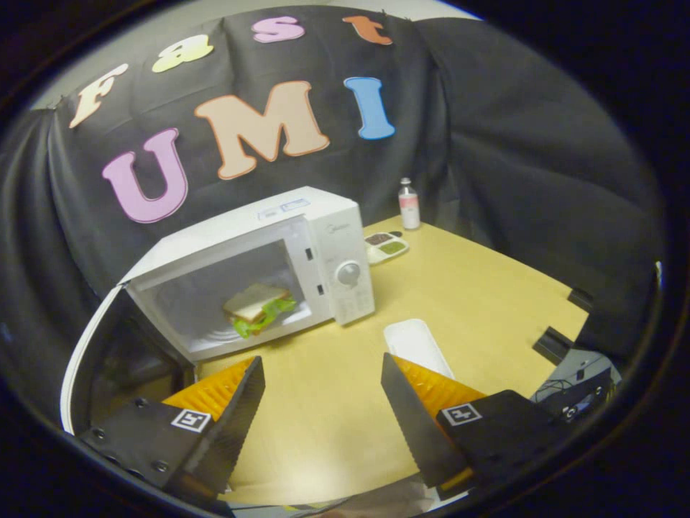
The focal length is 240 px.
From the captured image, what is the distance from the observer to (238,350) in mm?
396

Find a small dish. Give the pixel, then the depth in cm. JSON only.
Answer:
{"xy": [386, 247], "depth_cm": 64.6}

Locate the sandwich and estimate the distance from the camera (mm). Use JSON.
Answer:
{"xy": [257, 309], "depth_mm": 385}

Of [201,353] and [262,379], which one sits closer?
[262,379]

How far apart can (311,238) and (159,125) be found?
2.084 feet

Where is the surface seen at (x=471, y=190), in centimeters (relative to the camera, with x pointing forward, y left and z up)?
(87.2, -56.9, 34.3)

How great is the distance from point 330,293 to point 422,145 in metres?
0.777

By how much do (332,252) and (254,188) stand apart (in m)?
0.430

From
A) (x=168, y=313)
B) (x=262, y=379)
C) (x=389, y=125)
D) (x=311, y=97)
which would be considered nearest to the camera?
(x=262, y=379)

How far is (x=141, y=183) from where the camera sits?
1.452ft

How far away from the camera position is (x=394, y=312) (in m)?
0.437

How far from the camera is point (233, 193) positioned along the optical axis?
0.595 meters

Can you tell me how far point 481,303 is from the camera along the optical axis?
15.81 inches

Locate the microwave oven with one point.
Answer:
(261, 266)

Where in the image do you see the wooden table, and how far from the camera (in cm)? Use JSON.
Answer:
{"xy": [476, 302], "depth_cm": 40.8}

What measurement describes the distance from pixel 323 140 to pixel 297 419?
30.70 inches

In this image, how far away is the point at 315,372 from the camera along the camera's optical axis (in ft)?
1.111

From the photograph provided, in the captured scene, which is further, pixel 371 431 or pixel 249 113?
pixel 249 113

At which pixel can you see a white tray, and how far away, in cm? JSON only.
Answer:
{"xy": [417, 347], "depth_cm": 31.9}

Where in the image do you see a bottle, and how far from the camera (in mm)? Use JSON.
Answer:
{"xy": [409, 203], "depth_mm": 679}

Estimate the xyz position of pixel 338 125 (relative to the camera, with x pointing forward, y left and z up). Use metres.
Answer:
(0.625, 0.007, 0.482)

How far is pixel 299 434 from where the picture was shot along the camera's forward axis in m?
0.232

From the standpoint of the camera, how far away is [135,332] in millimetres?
218
